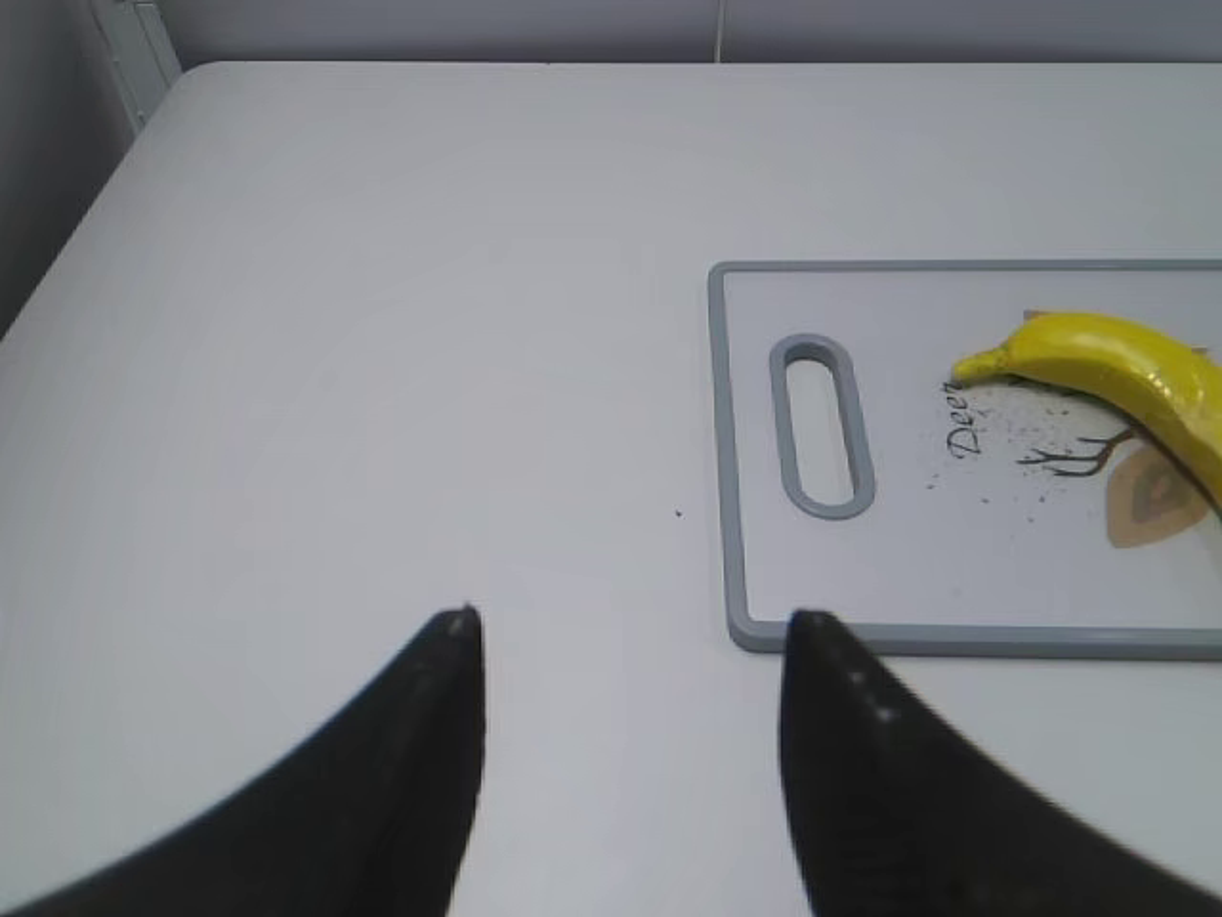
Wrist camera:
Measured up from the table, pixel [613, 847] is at 0 mm.
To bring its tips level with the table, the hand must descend 227 mm.
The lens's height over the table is 339 mm.
